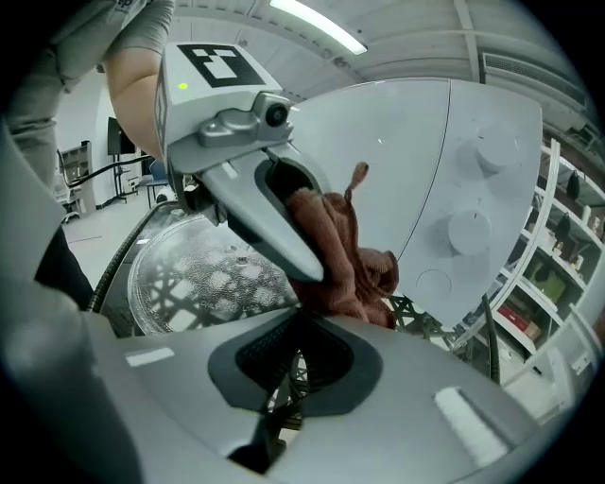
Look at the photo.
[request] Does the spot at pixel x=280, y=161 lie farther from the camera than the spot at pixel x=222, y=161? Answer yes or no.
[reply] Yes.
[request] Quick one: the spot at pixel x=255, y=134 nearer the lens than the spot at pixel x=183, y=163? Answer yes or no.
[reply] No.
[request] Is it more than 0.04 m from the camera to the spot at pixel x=226, y=161? Answer yes or no.
[reply] Yes.
[request] From the spot at pixel x=280, y=161, how far is the spot at pixel x=226, y=161 (m)? A rough figure will do.
[reply] 0.04
[request] So how far away from us is the spot at pixel x=233, y=143 in this picture (m)? A rough figure will do.
[reply] 0.09
